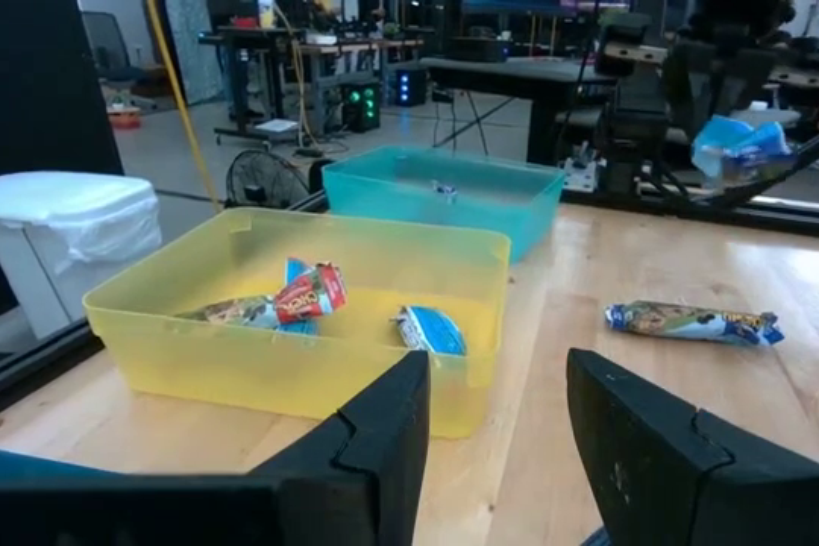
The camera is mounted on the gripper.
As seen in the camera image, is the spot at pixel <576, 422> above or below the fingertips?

below

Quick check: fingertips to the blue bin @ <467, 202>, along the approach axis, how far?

about 418 mm

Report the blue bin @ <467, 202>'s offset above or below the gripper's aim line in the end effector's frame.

down by 47 mm

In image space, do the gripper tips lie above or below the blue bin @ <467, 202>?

below

